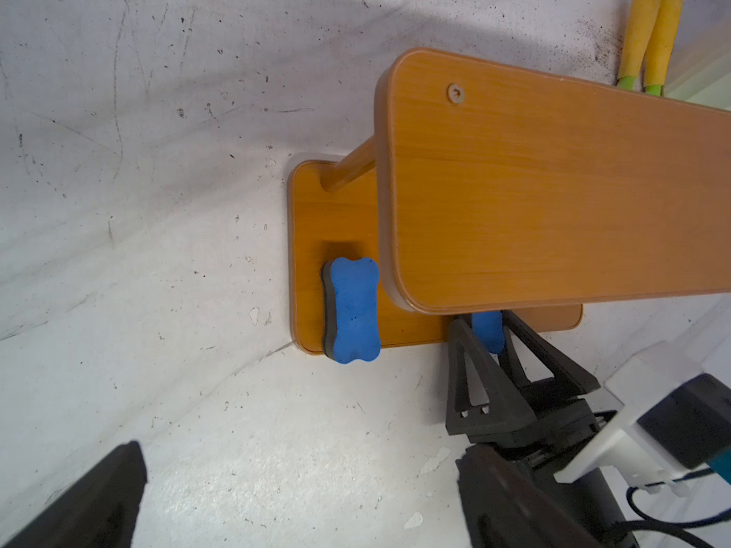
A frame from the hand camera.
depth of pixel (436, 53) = 141 millimeters
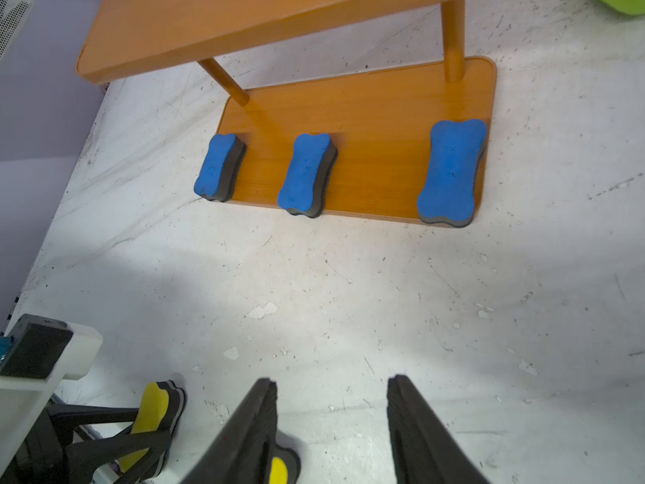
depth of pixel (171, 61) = 173 millimeters
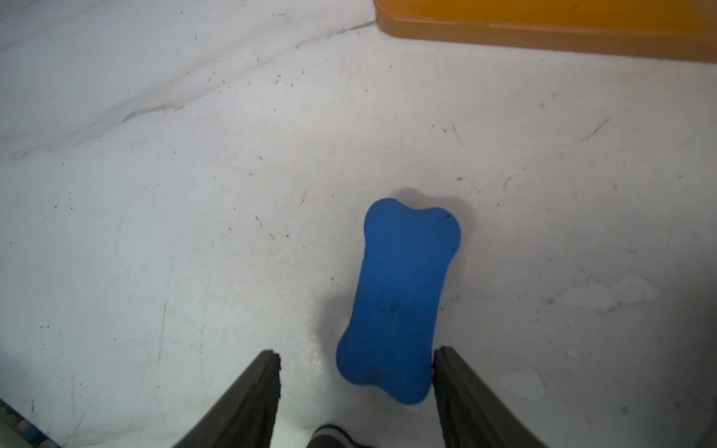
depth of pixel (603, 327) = 100 millimeters
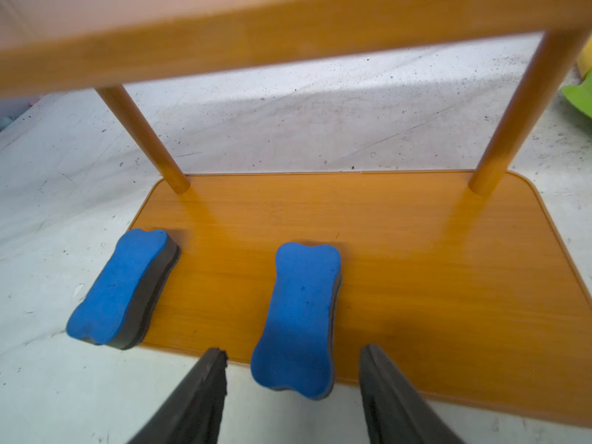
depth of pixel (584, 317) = 126 millimeters
